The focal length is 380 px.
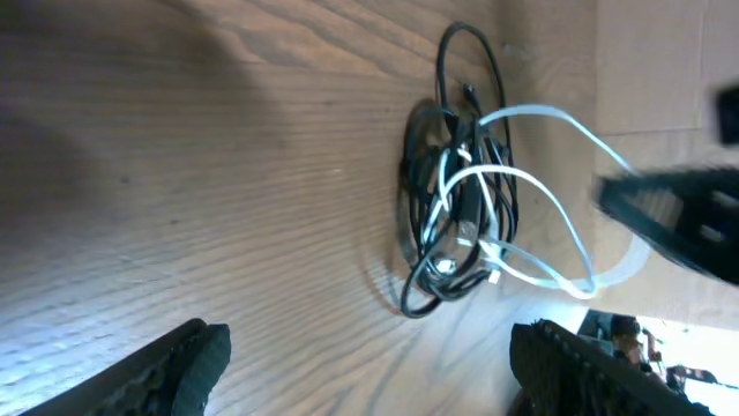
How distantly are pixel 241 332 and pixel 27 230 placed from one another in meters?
0.085

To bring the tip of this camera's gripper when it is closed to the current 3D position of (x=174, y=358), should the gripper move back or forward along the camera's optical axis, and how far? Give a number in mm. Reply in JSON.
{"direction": "back", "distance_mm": 18}

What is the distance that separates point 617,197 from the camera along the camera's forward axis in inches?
9.21

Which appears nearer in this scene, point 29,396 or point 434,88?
point 29,396

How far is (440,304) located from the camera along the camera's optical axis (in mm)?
299

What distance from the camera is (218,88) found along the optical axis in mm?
150

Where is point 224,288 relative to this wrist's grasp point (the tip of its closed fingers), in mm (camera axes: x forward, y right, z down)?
(60, -61, -1)

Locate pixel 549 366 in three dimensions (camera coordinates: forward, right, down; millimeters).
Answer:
(85, 40, 36)

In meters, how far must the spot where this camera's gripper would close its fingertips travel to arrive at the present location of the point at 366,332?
0.141

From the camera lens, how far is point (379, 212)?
23.4 centimetres

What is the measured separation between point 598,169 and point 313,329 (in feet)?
2.767

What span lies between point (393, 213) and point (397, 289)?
52 millimetres

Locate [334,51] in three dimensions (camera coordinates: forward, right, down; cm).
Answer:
(19.9, -2.0, -8.4)

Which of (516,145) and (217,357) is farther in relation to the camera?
(516,145)

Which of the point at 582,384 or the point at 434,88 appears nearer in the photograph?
the point at 582,384

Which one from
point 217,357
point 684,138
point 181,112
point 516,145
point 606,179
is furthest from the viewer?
point 684,138

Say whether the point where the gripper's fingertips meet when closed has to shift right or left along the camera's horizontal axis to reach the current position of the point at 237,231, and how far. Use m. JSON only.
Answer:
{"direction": "left", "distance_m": 0.057}

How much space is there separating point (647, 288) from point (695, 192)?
0.746 meters

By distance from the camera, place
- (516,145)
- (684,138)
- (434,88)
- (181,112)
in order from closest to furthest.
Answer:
(181,112), (434,88), (516,145), (684,138)

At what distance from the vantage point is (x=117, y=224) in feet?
0.408

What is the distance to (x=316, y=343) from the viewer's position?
0.650ft

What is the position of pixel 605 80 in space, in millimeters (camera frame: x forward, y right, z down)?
(791, 496, -274)

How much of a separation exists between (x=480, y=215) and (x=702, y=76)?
2.410ft

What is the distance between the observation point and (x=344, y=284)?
213mm

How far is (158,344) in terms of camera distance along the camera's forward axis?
0.251ft

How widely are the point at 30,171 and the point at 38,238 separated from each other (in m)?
0.020

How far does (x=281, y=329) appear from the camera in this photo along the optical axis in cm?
17.9
